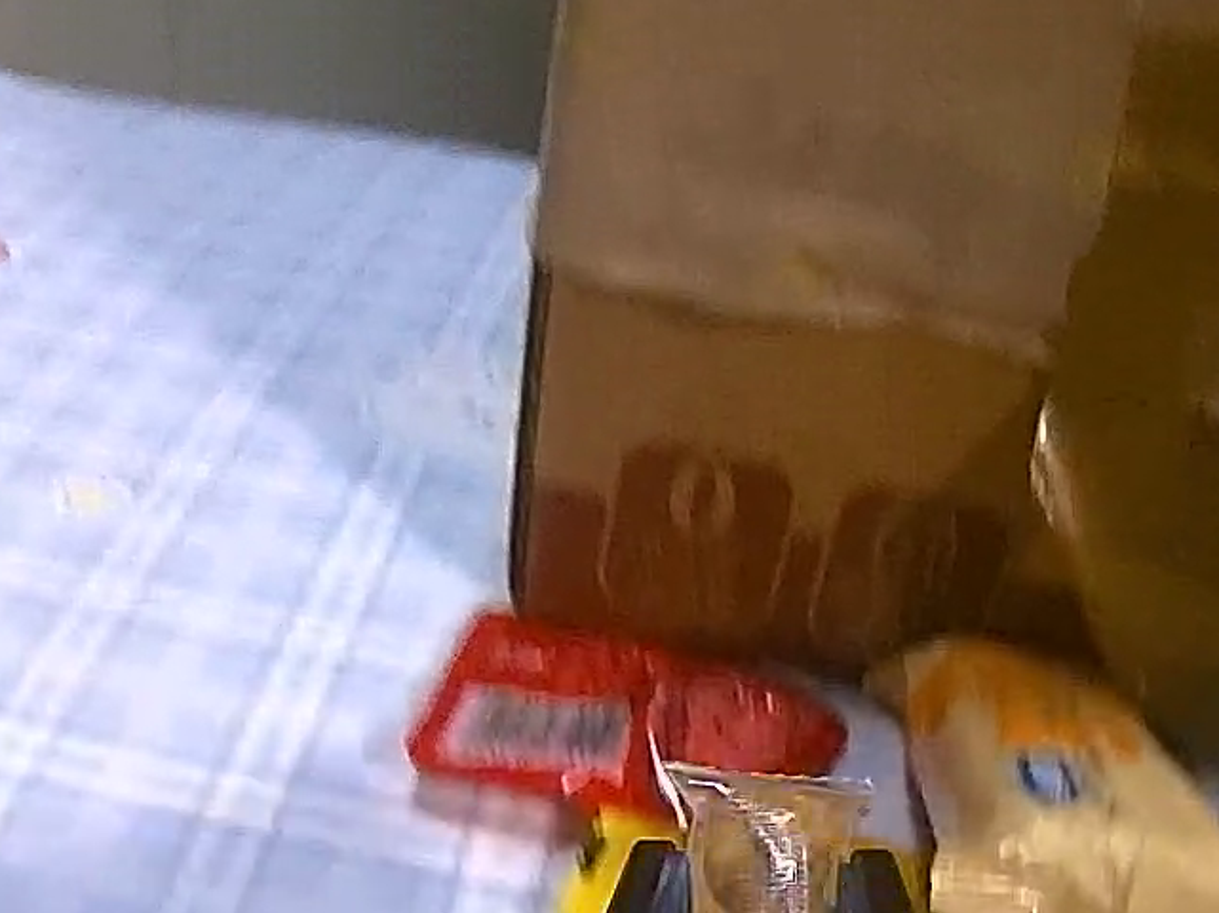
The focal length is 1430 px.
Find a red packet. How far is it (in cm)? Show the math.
Location: (575, 718)
Opposite edges: (436, 685), (818, 773)
Span in the image = √((818 - 436)² + (773 - 685)²) = 392 px
True span ≈ 7.7 cm
Depth = focal length · true span / span in the image = 1430 · 7.7 / 392 = 28.1 cm
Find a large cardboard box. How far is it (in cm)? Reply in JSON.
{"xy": [1178, 160], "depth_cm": 22.2}
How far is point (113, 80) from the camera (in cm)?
107.3
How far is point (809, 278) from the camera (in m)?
0.242
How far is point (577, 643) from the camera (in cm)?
28.9
